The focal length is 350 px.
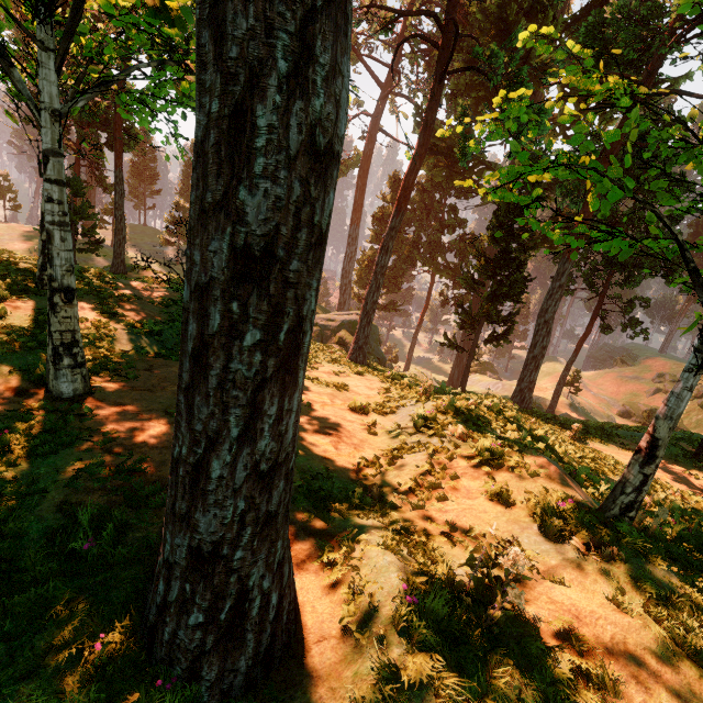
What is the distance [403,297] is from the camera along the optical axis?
242ft

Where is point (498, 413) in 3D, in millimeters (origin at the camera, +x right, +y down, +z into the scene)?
(5071, 2146, 12156)

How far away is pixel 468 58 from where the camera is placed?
28.4 m

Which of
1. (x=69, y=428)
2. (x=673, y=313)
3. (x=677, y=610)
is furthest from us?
(x=673, y=313)

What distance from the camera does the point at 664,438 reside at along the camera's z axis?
188 inches

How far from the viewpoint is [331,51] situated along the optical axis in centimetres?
199

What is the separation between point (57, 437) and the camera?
5.57 meters

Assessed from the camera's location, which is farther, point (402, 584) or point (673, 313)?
point (673, 313)

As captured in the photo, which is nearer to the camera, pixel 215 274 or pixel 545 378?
pixel 215 274

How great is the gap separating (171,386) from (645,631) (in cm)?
915

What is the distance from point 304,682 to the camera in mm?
2949

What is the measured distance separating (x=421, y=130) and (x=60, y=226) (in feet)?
46.3

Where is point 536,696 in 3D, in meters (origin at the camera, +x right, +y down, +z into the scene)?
(1.44, 2.68, 2.73)

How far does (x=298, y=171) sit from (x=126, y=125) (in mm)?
37169

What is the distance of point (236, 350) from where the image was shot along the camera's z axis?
7.30 ft

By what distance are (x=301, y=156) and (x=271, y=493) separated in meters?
2.30

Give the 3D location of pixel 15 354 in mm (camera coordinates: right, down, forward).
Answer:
(-7328, 60, 7676)

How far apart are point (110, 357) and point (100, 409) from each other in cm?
304

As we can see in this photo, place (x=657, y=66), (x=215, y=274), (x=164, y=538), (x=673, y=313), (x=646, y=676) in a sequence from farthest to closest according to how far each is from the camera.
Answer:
(x=673, y=313)
(x=657, y=66)
(x=646, y=676)
(x=164, y=538)
(x=215, y=274)

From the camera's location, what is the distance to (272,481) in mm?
2631

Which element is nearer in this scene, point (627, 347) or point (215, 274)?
point (215, 274)

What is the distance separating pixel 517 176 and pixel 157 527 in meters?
6.28

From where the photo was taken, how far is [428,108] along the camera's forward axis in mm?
14766
